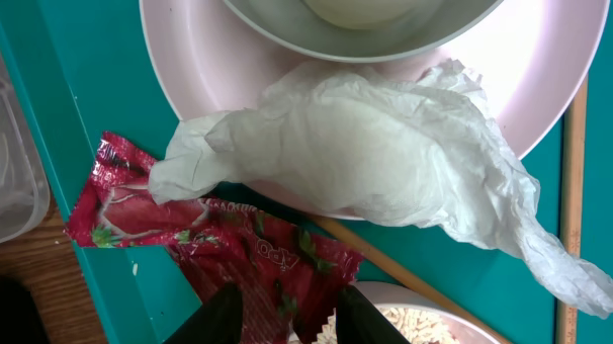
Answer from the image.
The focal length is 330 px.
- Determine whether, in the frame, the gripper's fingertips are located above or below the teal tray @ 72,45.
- below
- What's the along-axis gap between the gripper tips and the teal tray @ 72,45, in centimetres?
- 10 centimetres
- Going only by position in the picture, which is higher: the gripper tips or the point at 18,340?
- the gripper tips
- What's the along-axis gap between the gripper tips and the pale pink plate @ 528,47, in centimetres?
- 8 centimetres
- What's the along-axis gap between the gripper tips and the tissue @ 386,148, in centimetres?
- 3 centimetres
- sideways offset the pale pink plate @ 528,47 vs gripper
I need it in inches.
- right by 4 inches
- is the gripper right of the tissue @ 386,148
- no
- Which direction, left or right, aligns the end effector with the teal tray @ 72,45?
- left
